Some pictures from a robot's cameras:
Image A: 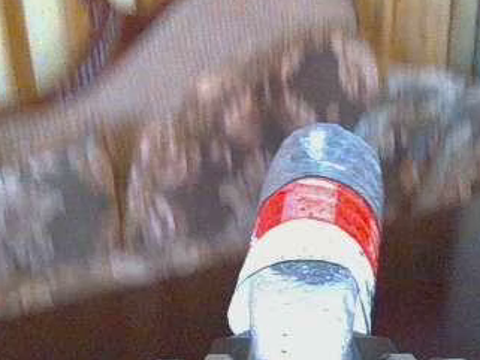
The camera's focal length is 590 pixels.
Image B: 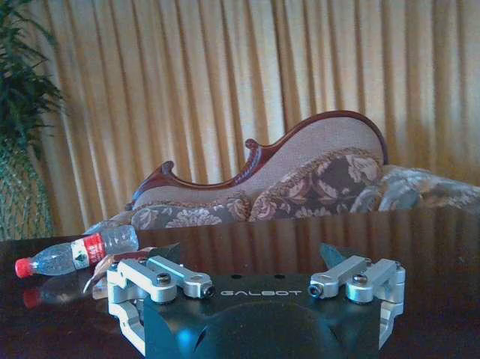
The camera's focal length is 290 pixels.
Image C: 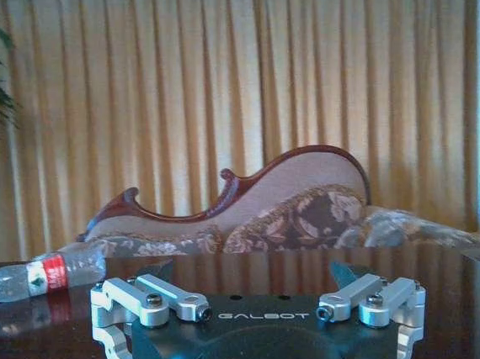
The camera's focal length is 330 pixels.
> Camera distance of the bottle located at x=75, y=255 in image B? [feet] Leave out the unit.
1.7
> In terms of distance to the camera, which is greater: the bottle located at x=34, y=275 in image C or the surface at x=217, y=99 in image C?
surface at x=217, y=99 in image C
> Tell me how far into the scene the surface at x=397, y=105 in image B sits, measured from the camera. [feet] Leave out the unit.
7.3
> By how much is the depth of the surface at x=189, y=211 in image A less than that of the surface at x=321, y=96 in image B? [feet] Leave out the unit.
3.1
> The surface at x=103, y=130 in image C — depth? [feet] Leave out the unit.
8.0
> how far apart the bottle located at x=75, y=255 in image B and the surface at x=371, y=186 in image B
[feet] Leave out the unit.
4.4
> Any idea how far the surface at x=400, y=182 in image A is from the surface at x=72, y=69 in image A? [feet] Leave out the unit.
2.8
